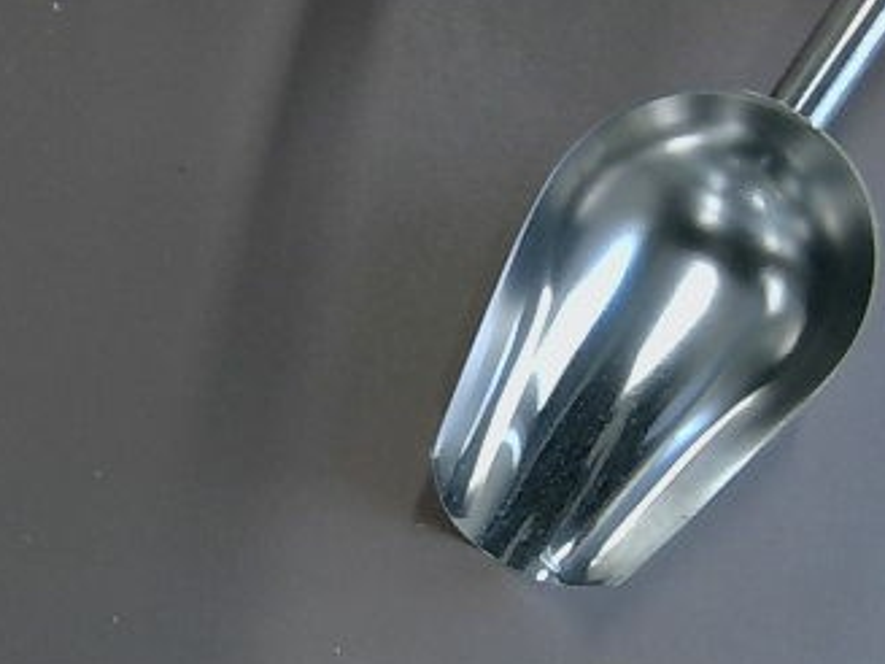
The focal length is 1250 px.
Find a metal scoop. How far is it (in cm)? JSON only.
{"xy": [657, 344], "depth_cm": 35.9}
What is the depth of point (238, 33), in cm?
38.9
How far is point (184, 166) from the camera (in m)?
0.385
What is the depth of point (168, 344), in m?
0.380
